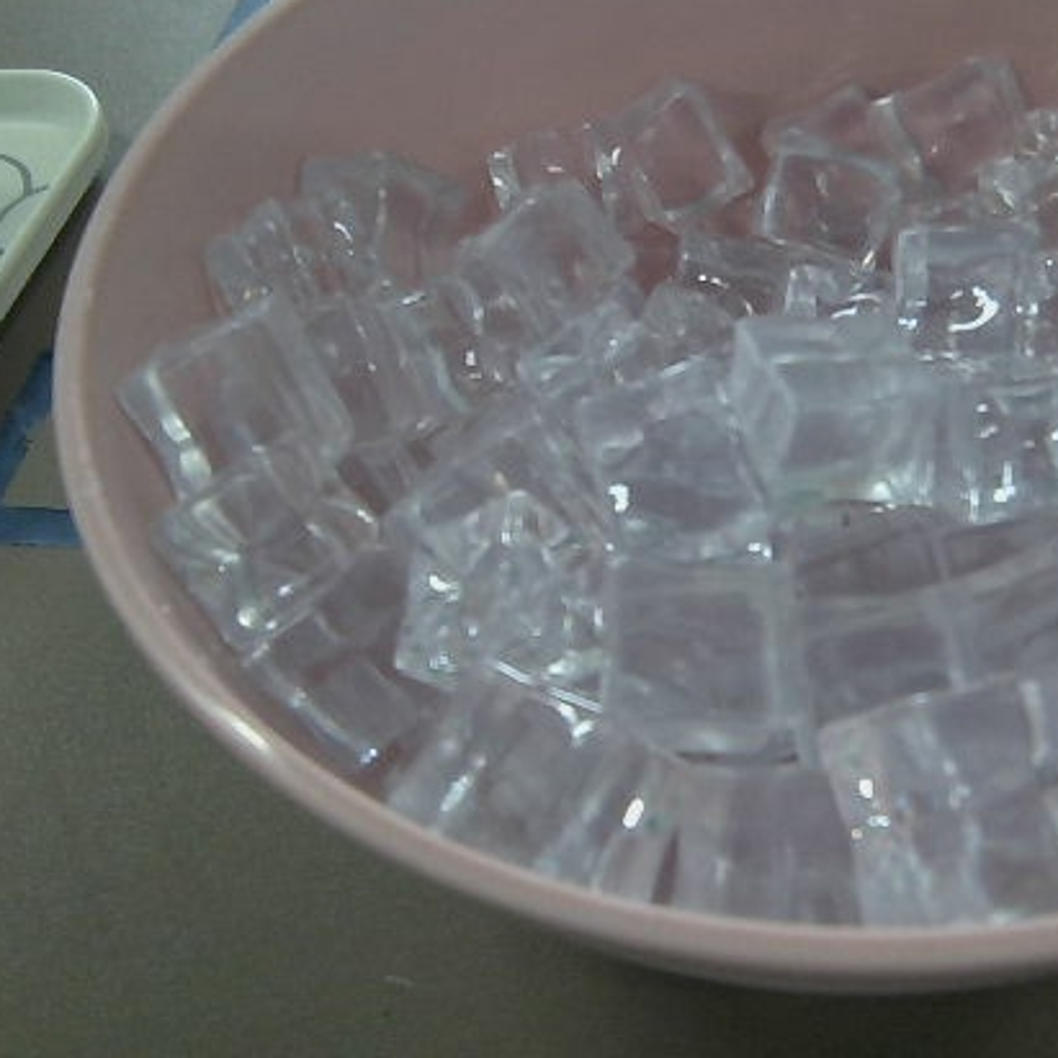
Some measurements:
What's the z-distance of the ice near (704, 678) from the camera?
Approximately 143 mm
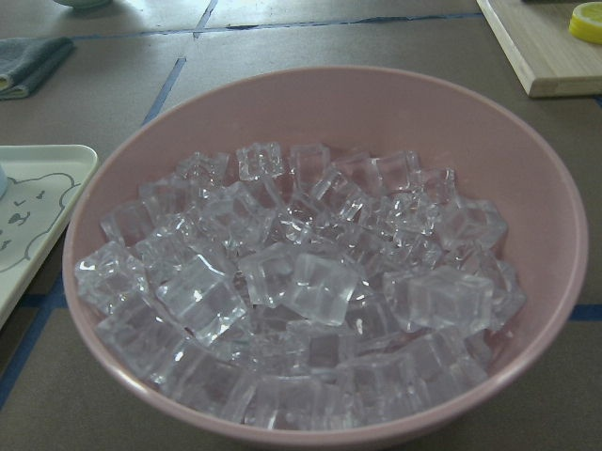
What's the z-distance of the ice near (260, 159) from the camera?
Approximately 243 mm
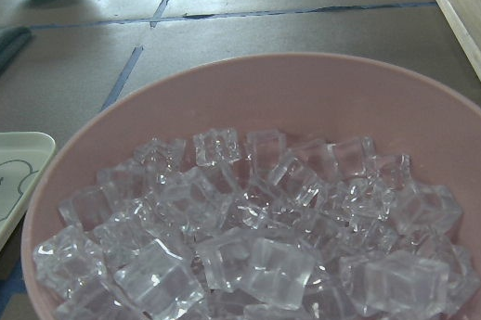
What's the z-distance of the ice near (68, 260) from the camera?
Approximately 159 mm
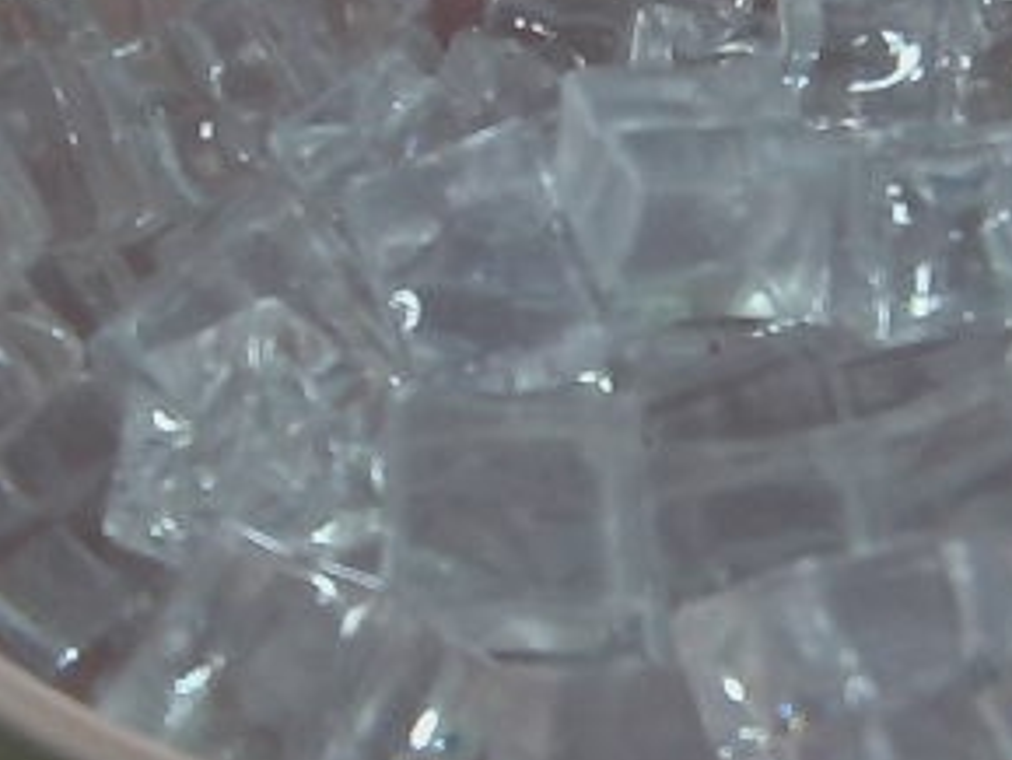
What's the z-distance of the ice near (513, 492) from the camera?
Approximately 148 mm
